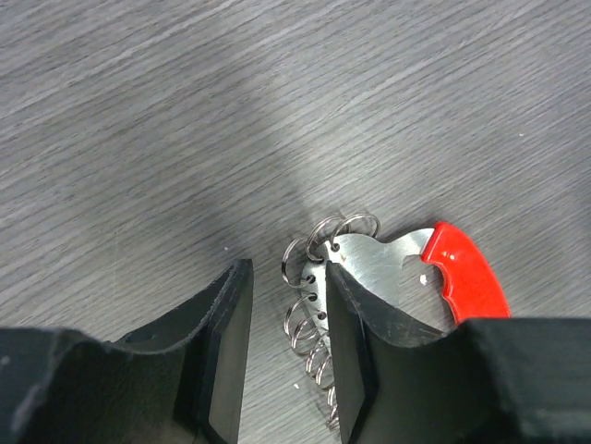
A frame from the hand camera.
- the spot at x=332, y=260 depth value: 162 millimeters
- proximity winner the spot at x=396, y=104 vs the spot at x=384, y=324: the spot at x=384, y=324
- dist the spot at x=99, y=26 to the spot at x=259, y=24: 55 millimeters
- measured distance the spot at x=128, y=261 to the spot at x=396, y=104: 127 millimeters
